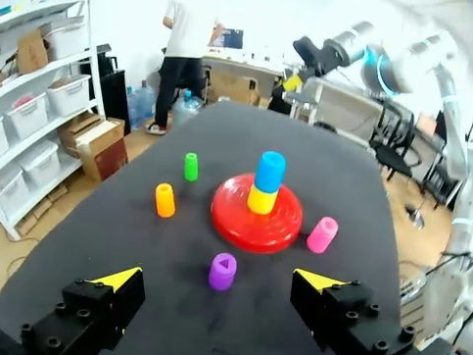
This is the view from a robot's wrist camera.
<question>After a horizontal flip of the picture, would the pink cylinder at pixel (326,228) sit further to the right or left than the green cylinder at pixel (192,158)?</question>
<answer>left</answer>
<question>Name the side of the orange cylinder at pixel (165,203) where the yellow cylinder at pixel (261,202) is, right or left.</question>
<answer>right</answer>
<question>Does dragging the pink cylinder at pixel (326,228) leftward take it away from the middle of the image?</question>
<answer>no</answer>
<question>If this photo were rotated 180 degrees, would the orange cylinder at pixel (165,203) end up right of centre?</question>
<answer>yes</answer>
